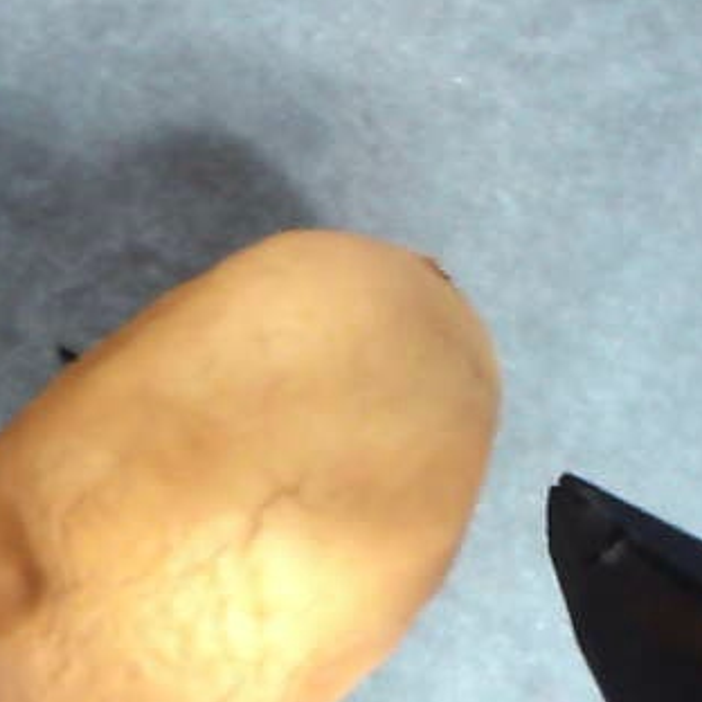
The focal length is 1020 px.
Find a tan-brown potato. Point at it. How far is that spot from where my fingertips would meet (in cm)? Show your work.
Where the fingertips would meet: at (207, 514), depth ≈ 13.3 cm
Tan-brown potato: at (214, 532), depth ≈ 11.8 cm
Forward = object depth - fingertip depth = 11.8 - 13.3 = -1.5 cm
Right of the fingertips ≈ 0.1 cm
Down from the fingertips ≈ -0.1 cm
Distance = √(forward² + right² + down²) = √((-1.5)² + 0.1² + (-0.1)²) = 1.5 cm
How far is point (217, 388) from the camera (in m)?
0.12
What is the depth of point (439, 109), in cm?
16.8
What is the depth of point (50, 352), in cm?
17.2
